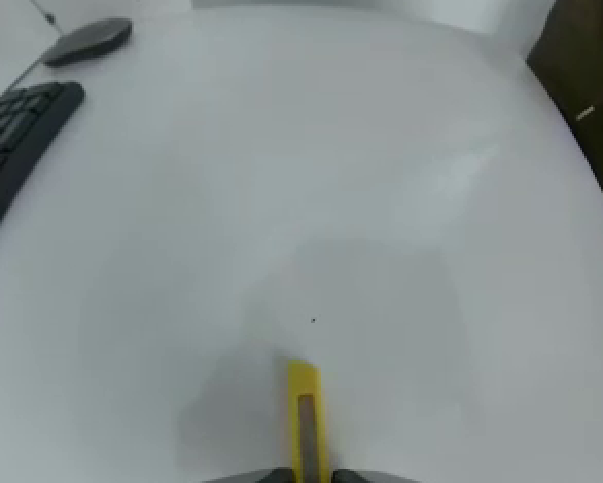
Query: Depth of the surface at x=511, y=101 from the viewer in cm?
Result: The depth at the surface at x=511, y=101 is 22.8 centimeters.
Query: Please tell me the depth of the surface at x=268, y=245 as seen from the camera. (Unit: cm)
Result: Seen from the camera, the surface at x=268, y=245 lies at a depth of 14.4 centimeters.
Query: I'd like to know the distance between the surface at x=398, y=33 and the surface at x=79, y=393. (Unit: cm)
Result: The distance separating the surface at x=398, y=33 and the surface at x=79, y=393 is roughly 36.9 centimeters.
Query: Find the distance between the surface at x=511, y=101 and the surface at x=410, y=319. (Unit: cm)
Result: The estimated distance from the surface at x=410, y=319 to the surface at x=511, y=101 is 22.4 centimeters.
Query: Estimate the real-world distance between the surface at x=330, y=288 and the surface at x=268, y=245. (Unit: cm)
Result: As the crow flies, the surface at x=330, y=288 to the surface at x=268, y=245 is 3.5 centimeters.
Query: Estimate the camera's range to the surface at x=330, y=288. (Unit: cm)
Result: The z-distance from the camera to the surface at x=330, y=288 is 13.2 centimeters.
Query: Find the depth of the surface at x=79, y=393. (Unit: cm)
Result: The camera is separated from the surface at x=79, y=393 by 10.4 centimeters.
